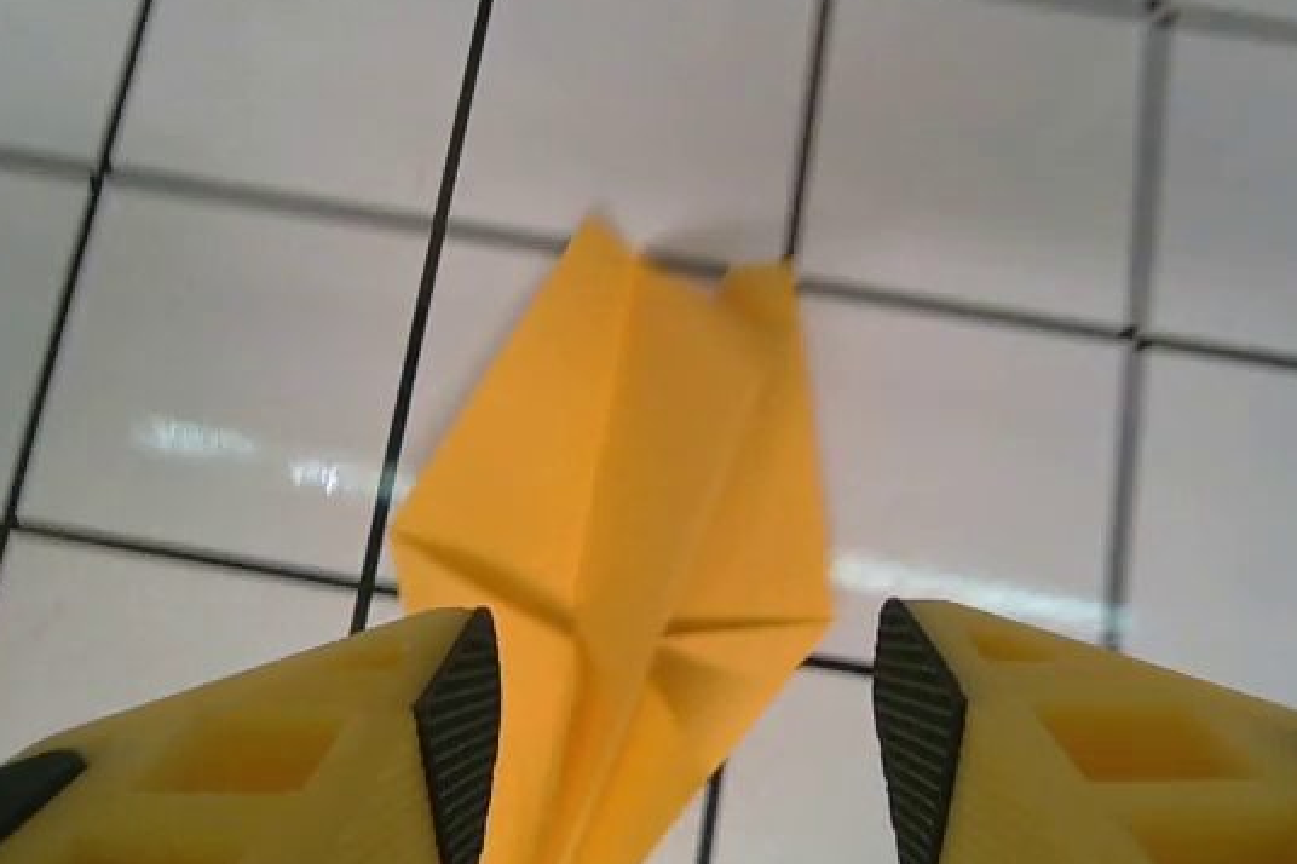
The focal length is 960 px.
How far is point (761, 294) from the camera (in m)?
0.269
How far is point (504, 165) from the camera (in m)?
0.275
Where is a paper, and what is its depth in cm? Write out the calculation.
Location: (623, 497)
Endpoints: (400, 573), (820, 518)
Size in pixels = sqrt((820 - 400)**2 + (573 - 518)**2) = 424 px
True size ~ 11.3 cm
Distance from the camera = focal length * true size / size in pixels = 960 * 11.3 / 424 = 25.6 cm
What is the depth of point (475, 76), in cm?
27.9
